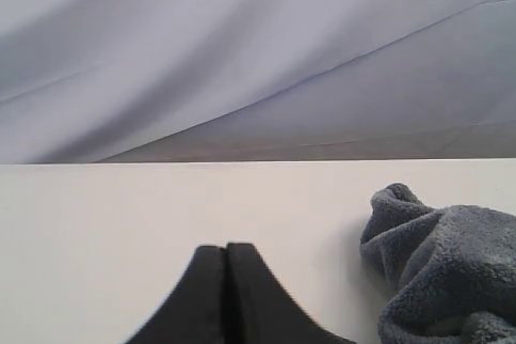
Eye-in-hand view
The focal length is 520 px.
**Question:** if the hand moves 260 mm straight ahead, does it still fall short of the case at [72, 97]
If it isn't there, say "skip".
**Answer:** skip

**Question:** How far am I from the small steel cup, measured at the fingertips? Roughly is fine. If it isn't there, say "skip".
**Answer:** skip

